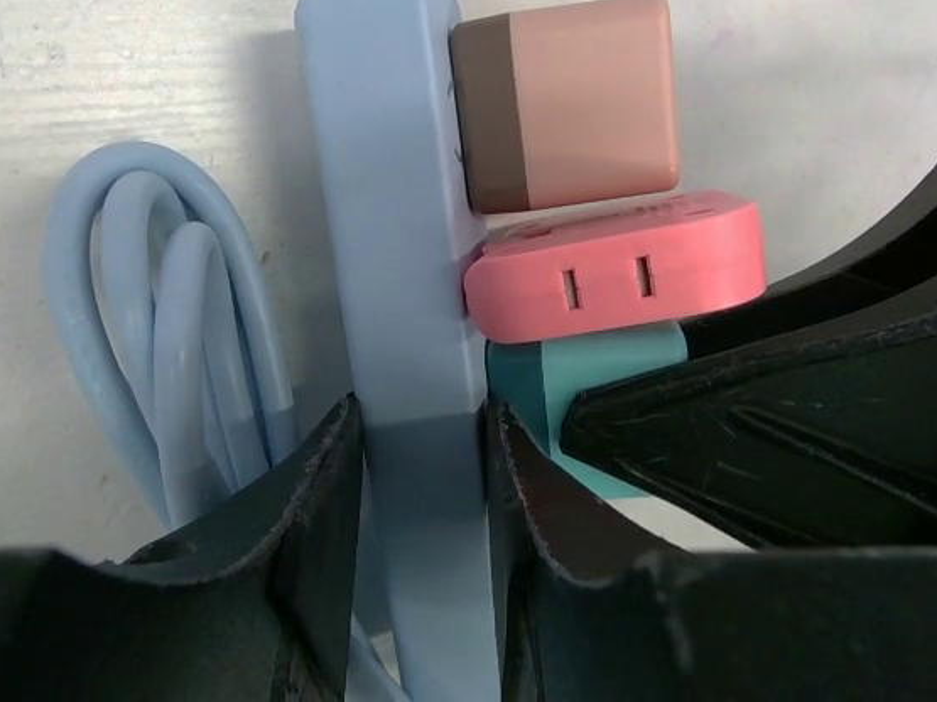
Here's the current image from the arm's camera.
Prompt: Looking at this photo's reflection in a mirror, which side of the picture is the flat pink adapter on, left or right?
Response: Left.

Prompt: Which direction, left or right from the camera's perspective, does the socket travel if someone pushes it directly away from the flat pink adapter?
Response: Left.

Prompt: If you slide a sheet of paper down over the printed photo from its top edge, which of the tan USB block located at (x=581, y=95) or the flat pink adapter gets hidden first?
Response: The tan USB block.

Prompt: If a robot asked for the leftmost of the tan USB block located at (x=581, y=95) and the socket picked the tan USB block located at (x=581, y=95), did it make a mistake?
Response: Yes.

